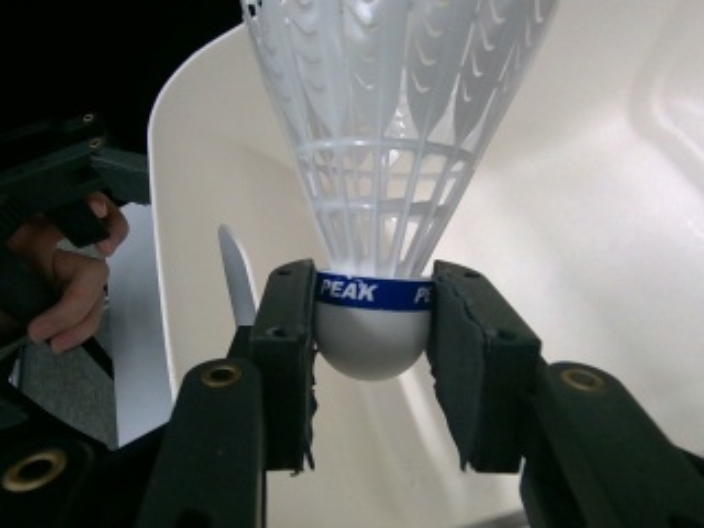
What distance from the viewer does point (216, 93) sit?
188mm

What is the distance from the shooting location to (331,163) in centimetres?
7.3

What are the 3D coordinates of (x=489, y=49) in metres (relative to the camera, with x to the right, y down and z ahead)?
(0.020, -0.031, 0.070)

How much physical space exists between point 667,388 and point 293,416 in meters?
0.20

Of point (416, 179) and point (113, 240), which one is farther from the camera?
point (113, 240)

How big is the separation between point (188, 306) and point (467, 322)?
87 millimetres

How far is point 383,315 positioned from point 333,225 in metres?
0.02

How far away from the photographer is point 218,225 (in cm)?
18.2

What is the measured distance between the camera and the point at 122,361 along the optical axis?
0.31 metres

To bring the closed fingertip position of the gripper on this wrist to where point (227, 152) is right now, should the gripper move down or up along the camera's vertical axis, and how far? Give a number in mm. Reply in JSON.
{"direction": "up", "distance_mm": 55}

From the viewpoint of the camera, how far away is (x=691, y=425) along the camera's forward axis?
20.4 centimetres

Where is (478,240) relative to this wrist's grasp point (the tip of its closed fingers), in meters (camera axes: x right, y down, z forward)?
(0.068, -0.019, 0.160)

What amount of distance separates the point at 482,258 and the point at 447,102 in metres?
0.21

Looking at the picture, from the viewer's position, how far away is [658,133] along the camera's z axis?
0.27 meters

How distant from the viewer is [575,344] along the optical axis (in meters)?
0.23

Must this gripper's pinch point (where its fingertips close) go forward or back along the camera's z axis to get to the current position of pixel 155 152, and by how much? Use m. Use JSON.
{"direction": "forward", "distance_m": 0.045}

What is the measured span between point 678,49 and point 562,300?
0.458ft

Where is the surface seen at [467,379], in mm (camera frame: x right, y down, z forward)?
(18, 18, 76)

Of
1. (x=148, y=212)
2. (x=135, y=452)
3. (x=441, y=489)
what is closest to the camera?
(x=135, y=452)

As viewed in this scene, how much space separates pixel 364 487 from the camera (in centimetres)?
23.0

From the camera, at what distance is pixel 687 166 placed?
0.836ft

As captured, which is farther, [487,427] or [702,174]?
[702,174]

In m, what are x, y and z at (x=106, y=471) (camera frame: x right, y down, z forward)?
(-0.030, 0.026, 0.057)

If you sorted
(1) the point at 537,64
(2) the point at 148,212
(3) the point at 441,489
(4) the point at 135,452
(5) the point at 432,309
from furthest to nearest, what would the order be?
1. (2) the point at 148,212
2. (1) the point at 537,64
3. (3) the point at 441,489
4. (5) the point at 432,309
5. (4) the point at 135,452

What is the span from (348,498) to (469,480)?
57mm

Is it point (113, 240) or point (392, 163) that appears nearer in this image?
point (392, 163)

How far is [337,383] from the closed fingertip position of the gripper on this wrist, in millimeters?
147
